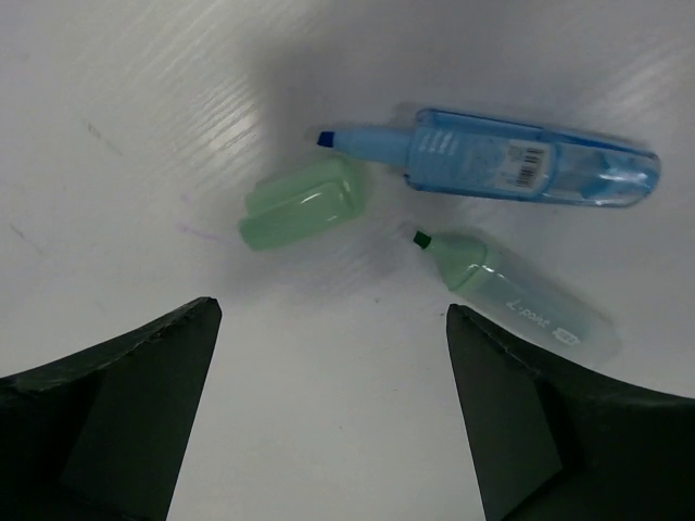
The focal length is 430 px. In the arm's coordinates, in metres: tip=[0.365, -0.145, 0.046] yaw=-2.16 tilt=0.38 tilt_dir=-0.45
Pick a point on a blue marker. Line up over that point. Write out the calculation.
Blue marker: pixel (462, 154)
Where the gripper would land: (337, 267)
Error right in the image ≈ 0.042 m
Error up in the image ≈ 0.052 m
Image right, in the arm's axes = (cos(yaw), sin(yaw)) = (cos(-2.16), sin(-2.16)) = (-0.556, -0.831)
Image up, in the arm's axes = (-sin(yaw), cos(yaw)) = (0.831, -0.556)
Move = error right × image right + error up × image up = 0.042 × (-0.556, -0.831) + 0.052 × (0.831, -0.556) = (0.020, -0.064) m
Target = tip + move = (0.365, -0.145) + (0.020, -0.064) = (0.385, -0.209) m
Distance to move = √(0.020² + (-0.064)²) = 0.067 m
Lined up to begin with (within 0.02 m)? 0.067 ≥ 0.02, so no
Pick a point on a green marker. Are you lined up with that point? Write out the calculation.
Green marker: pixel (501, 287)
Where the gripper would land: (337, 267)
Error right in the image ≈ 0.064 m
Error up in the image ≈ 0.000 m
Image right, in the arm's axes = (cos(yaw), sin(yaw)) = (cos(-2.16), sin(-2.16)) = (-0.556, -0.831)
Image up, in the arm's axes = (-sin(yaw), cos(yaw)) = (0.831, -0.556)
Move = error right × image right + error up × image up = 0.064 × (-0.556, -0.831) + 0.000 × (0.831, -0.556) = (-0.036, -0.053) m
Target = tip + move = (0.365, -0.145) + (-0.036, -0.053) = (0.329, -0.198) m
Distance to move = √((-0.036)² + (-0.053)²) = 0.064 m
Lined up (within 0.02 m)? 0.064 ≥ 0.02, so no
